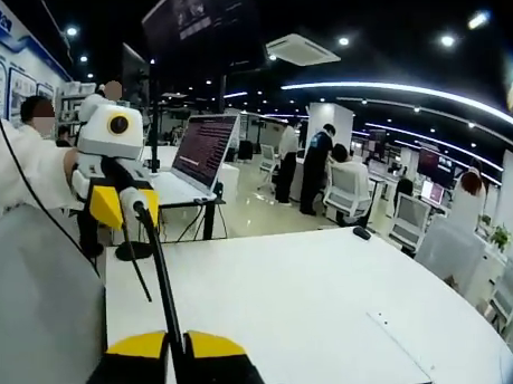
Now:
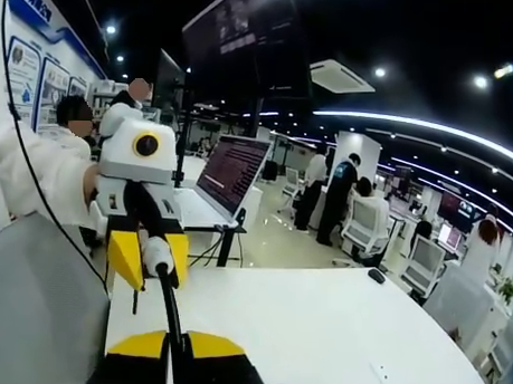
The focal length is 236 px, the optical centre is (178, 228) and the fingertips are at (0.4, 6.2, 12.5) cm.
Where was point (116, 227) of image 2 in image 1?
[97, 183]
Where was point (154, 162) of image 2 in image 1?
[126, 139]
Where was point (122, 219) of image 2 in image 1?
[101, 179]
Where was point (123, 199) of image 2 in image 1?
[101, 168]
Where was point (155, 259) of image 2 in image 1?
[132, 199]
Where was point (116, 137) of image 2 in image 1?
[92, 120]
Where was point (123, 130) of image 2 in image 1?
[97, 114]
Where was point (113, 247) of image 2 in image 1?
[96, 197]
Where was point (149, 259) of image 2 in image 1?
[126, 200]
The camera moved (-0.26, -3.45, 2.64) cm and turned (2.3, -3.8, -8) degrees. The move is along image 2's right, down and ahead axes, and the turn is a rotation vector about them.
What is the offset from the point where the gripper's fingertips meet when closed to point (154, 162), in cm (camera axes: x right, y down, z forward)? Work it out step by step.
Same point in image 1: (126, 139)
Lens distortion: too large to triangulate
Depth by eye ≈ 23.7 cm
Right of the camera ≈ -2.5 cm
Down from the camera ≈ -6.8 cm
Offset = (right, down, depth) - fingertips = (-2.5, -6.8, 23.7) - (0.4, 6.2, 12.5) = (-2.9, -13.0, 11.2) cm
Between the fingers? no
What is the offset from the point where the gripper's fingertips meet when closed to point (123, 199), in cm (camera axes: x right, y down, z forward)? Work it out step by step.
Same point in image 1: (101, 168)
Lens distortion: too large to triangulate
Depth by eye ≈ 22.1 cm
Right of the camera ≈ -5.3 cm
Down from the camera ≈ -2.8 cm
Offset = (right, down, depth) - fingertips = (-5.3, -2.8, 22.1) - (0.4, 6.2, 12.5) = (-5.7, -9.0, 9.6) cm
Between the fingers? no
